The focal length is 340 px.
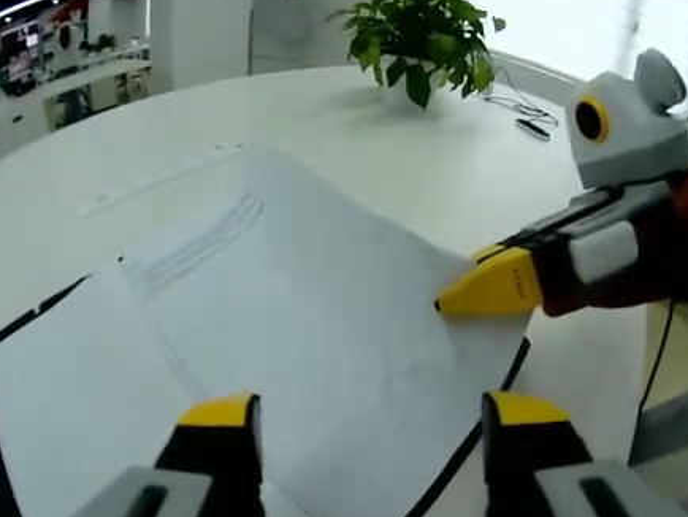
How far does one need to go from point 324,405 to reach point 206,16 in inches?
114.79

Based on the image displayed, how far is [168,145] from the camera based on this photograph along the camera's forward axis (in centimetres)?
49.2

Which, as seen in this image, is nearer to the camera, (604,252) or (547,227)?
(604,252)

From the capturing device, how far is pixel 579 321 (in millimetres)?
251

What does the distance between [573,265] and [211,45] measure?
2.979 metres

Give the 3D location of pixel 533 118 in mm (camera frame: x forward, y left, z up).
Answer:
(903, -619, 462)

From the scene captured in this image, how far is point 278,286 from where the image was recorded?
0.258m

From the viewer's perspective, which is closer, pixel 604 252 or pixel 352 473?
pixel 604 252

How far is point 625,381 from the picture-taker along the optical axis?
0.643 feet

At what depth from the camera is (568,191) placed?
47.3 cm

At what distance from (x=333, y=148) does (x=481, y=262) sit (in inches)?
15.70

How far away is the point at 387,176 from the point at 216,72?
2.722 meters

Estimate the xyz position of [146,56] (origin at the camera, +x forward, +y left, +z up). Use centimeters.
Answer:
(368.5, 304.9, 294.8)

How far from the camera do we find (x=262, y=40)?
9.394 feet

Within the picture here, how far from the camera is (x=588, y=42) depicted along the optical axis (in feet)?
4.386

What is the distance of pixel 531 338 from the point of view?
0.238 meters

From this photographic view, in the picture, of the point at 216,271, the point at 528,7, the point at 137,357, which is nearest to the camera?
the point at 137,357

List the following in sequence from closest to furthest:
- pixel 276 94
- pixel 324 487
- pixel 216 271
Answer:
pixel 324 487 → pixel 216 271 → pixel 276 94

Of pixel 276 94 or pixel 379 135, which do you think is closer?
pixel 379 135

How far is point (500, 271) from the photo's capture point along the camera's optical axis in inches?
5.38

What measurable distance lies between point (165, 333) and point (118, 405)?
0.066 metres

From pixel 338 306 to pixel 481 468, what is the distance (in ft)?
0.489

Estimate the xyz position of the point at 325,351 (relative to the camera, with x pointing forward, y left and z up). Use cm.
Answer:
(21.4, 1.3, -6.1)
